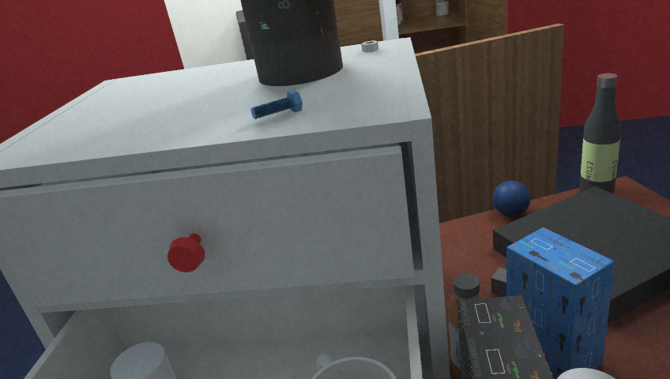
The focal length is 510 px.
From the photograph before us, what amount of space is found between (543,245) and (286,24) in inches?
15.45

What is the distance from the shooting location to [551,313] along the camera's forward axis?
1.929 feet

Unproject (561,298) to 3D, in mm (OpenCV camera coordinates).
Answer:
(252, 121, 566)

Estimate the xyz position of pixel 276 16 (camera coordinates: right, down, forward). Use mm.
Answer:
(-53, -156, 458)

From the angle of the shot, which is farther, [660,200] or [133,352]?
[660,200]

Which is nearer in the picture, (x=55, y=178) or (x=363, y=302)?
(x=55, y=178)

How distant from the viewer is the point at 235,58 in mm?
1775

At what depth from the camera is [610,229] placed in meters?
0.808

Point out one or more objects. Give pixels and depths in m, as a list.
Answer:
- box (562, 296): 0.562 m
- bottle (601, 138): 0.900 m
- bolt (279, 106): 0.405 m
- ball (511, 198): 0.916 m

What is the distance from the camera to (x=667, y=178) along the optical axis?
7.824ft

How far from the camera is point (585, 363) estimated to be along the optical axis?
61.3 cm

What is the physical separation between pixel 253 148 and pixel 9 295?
2529 millimetres

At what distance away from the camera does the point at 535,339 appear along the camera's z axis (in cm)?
40.7

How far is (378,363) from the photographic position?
1.276 feet

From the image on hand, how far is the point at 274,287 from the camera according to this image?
1.383 feet

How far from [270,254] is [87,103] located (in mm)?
301

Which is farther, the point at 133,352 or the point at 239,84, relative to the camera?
the point at 239,84

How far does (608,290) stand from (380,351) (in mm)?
279
